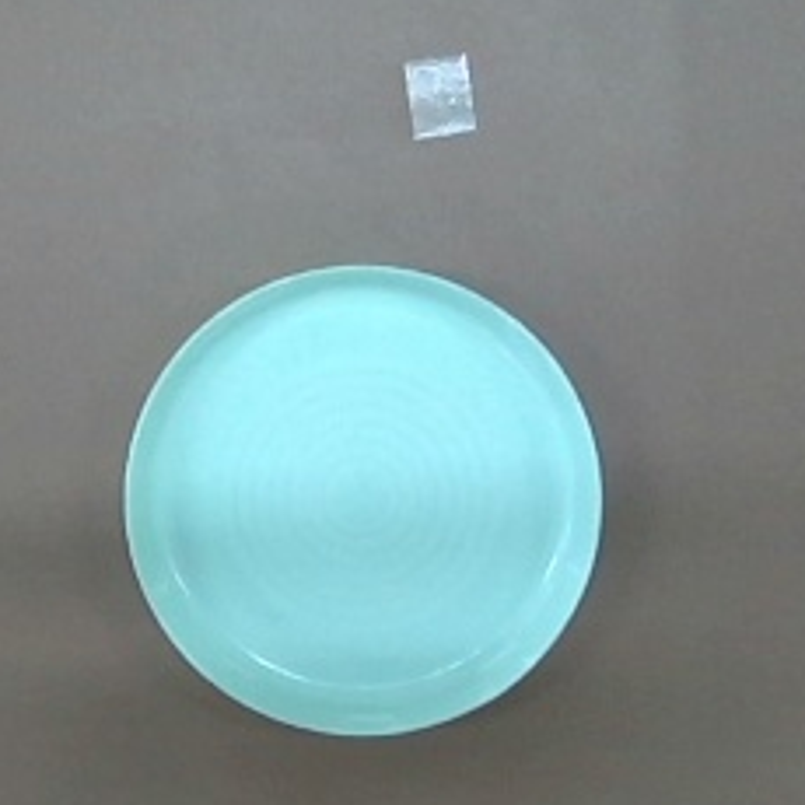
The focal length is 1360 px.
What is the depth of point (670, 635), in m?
0.540
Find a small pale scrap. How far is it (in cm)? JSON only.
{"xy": [435, 78], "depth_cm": 51.9}
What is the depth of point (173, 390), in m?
0.528
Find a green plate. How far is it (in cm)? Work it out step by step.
Pixel: (365, 481)
Opposite edges: (127, 500), (600, 500)
Apparent size = 600 - 127 = 473 px
True size ≈ 18.3 cm
Depth = focal length × true size / apparent size = 1360 × 18.3 / 473 = 52.6 cm
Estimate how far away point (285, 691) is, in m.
0.539
